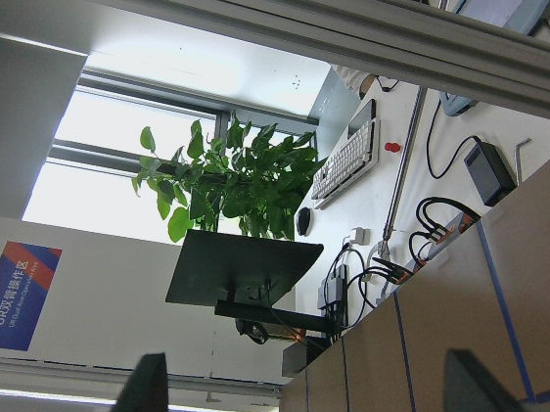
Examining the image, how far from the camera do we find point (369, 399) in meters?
0.854

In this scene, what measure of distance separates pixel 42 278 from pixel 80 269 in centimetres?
19.8

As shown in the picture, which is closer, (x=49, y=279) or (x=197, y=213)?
(x=49, y=279)

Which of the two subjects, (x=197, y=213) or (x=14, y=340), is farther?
(x=197, y=213)

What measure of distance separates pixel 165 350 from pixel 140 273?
0.482 m

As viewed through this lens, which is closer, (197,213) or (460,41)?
(460,41)

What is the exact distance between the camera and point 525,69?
0.402 meters

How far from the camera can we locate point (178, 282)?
121.0cm

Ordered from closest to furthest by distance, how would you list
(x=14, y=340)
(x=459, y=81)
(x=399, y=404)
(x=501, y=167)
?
(x=459, y=81) < (x=501, y=167) < (x=399, y=404) < (x=14, y=340)

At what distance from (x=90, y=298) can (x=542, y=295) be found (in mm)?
2407

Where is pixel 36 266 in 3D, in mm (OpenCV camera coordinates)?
(-1317, 335, 2504)

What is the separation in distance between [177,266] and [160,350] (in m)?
1.511

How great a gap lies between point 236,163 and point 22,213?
1.368 m

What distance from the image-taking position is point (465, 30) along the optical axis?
37.8cm

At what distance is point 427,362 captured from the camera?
2.303 feet

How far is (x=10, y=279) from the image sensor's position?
7.945 ft

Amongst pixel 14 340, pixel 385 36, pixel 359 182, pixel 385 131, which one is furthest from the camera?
pixel 14 340

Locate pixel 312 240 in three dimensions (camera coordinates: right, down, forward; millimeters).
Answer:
(129, 117, 1567)

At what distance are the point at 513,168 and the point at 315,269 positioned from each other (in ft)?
2.800

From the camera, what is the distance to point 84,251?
264.5 cm

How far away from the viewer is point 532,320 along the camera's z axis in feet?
1.713

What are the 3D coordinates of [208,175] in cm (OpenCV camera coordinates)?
(-44.9, -20.7, 308.5)

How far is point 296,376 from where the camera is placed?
4.207 feet
